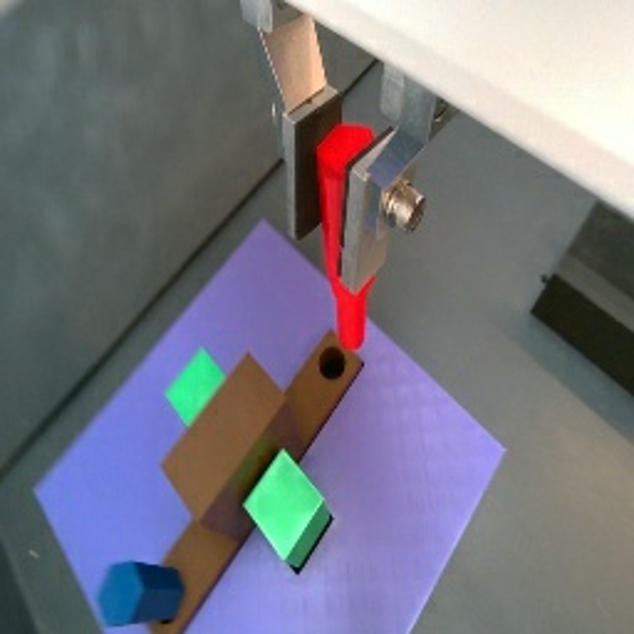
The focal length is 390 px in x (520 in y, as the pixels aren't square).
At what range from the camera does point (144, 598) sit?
18.5 centimetres

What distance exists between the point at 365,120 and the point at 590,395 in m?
0.304

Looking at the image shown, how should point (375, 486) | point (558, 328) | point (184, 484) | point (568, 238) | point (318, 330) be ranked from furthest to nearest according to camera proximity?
point (568, 238), point (558, 328), point (318, 330), point (375, 486), point (184, 484)

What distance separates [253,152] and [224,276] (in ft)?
0.466

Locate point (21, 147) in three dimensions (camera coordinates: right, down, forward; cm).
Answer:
(-24.0, -10.8, 31.9)

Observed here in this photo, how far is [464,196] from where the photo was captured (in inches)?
15.43

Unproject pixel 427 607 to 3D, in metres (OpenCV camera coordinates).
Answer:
(0.082, 0.151, 0.267)

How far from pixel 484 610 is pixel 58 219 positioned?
0.409 meters

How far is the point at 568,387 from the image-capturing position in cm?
31.2

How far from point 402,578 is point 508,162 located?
0.332 meters

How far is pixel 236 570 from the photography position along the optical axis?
24.0cm

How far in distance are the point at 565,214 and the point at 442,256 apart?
0.125 m

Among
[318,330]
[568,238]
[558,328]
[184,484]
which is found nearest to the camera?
[184,484]

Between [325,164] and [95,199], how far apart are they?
292mm

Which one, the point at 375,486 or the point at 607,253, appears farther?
the point at 607,253

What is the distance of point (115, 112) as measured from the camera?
13.73 inches

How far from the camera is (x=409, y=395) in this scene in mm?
269

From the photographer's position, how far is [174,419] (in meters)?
0.280

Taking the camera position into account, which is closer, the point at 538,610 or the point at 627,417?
the point at 538,610

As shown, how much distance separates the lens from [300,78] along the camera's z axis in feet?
0.424

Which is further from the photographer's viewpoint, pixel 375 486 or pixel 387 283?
pixel 387 283

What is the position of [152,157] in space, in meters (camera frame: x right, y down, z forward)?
(-0.149, -0.116, 0.367)

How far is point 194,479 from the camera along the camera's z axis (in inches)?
7.19
